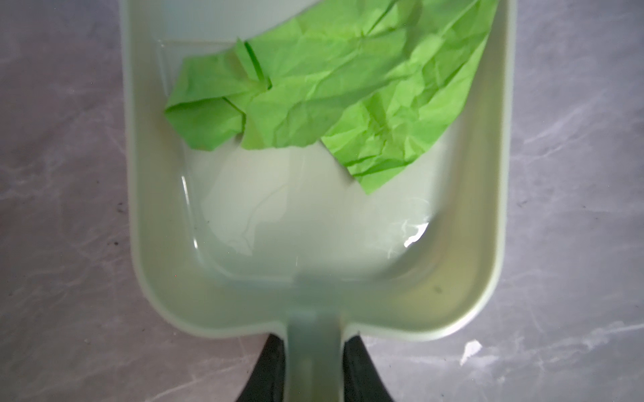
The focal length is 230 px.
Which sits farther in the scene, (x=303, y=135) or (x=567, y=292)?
(x=567, y=292)

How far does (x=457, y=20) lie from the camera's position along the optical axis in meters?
0.076

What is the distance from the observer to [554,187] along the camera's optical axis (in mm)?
96

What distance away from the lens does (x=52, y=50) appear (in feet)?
0.281

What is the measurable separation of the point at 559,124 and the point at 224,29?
0.450 feet

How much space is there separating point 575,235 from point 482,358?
0.067m

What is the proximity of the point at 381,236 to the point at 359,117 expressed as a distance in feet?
0.151

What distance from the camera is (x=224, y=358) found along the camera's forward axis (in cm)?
10.7

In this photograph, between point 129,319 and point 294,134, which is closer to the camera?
point 294,134

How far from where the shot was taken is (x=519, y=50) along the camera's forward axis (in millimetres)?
88

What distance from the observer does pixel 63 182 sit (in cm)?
9.3

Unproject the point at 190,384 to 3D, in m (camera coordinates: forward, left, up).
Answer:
(0.109, 0.060, -0.084)

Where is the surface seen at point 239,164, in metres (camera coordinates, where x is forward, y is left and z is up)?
(0.089, 0.030, 0.012)

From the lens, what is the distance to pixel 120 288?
10.1 centimetres

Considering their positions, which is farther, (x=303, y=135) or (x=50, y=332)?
(x=50, y=332)

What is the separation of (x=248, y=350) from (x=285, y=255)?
0.049 meters

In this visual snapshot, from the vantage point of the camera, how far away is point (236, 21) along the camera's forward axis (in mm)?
83

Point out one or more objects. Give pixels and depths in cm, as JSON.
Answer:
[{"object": "dustpan", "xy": [314, 226], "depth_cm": 9.5}]
